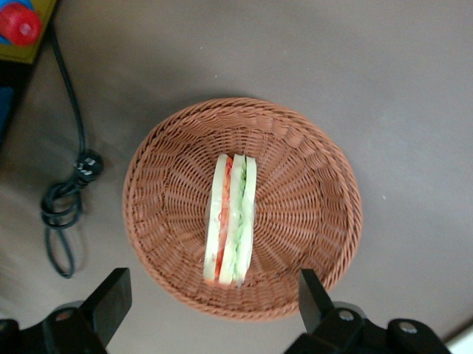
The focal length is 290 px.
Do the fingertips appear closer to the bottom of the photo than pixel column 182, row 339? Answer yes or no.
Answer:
No.
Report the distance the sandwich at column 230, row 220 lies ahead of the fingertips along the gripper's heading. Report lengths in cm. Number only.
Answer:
15.7
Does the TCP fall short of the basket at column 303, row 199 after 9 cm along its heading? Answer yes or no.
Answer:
Yes.
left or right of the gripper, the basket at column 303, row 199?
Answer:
right
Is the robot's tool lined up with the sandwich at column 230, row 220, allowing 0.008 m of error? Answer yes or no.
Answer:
No.
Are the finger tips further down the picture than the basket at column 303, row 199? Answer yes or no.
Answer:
Yes.
